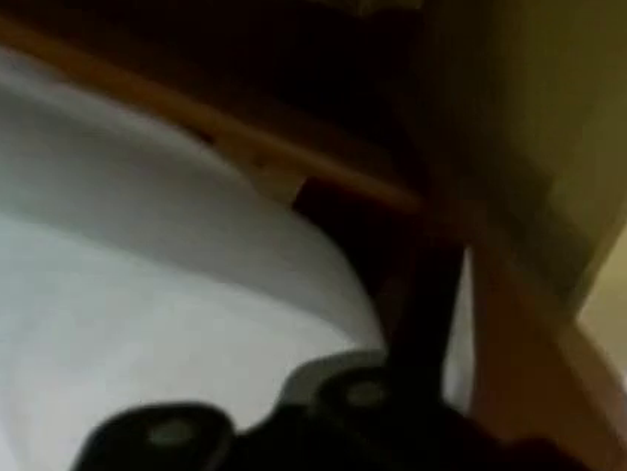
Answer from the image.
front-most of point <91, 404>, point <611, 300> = point <91, 404>
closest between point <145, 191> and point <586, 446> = point <586, 446>
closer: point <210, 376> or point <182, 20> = point <210, 376>
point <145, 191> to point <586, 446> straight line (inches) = 10
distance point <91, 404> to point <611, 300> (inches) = 11
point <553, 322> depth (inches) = 23
